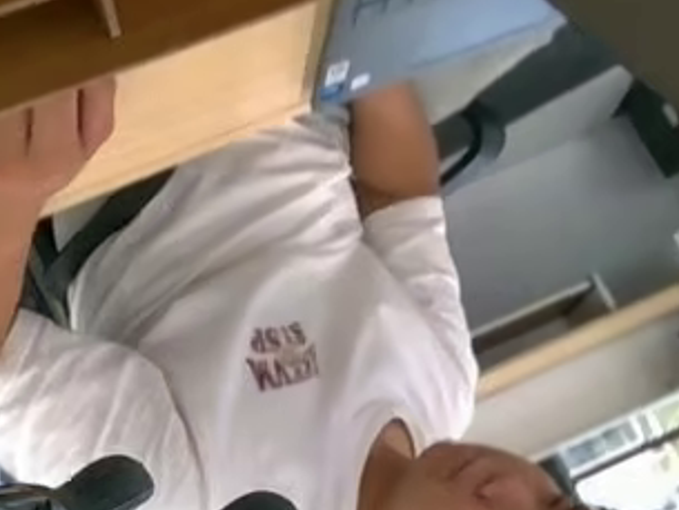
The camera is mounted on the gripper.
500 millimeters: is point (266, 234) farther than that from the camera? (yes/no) Yes.
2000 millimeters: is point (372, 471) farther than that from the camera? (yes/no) No.
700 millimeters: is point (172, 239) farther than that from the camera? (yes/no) Yes.
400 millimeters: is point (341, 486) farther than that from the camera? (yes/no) Yes.
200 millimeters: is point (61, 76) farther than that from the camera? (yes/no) Yes.
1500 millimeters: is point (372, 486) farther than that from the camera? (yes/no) No.
